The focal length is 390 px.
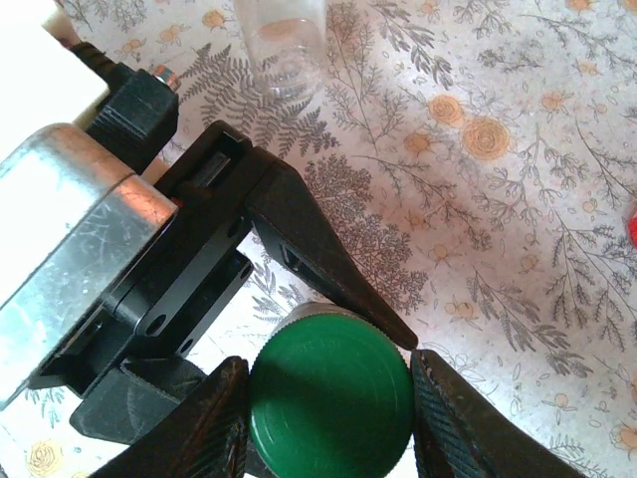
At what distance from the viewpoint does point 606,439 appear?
10.39 inches

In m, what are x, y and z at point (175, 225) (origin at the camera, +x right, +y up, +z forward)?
(-0.045, 0.005, 0.120)

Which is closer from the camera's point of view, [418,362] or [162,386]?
[418,362]

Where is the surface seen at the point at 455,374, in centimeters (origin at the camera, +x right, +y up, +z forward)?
(2.7, -2.6, 7.7)

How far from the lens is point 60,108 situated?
0.065 m

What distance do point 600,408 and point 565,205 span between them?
0.149 metres

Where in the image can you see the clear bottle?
(281, 41)

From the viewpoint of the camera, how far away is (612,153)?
31.1 centimetres

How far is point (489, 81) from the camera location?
33.0cm

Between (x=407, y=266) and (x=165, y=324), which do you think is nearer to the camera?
(x=165, y=324)

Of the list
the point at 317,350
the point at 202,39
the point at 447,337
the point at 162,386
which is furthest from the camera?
the point at 202,39

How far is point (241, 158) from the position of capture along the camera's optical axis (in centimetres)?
13.2

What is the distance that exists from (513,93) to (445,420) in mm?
333

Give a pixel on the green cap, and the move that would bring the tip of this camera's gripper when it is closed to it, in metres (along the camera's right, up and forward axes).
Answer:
[330,403], offset (0.000, -0.005, -0.008)

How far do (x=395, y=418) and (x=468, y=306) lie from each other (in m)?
0.221

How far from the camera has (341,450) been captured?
3.41 inches

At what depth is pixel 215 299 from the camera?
0.161 metres

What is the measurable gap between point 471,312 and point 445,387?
23.4cm

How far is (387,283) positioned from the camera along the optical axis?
294 mm
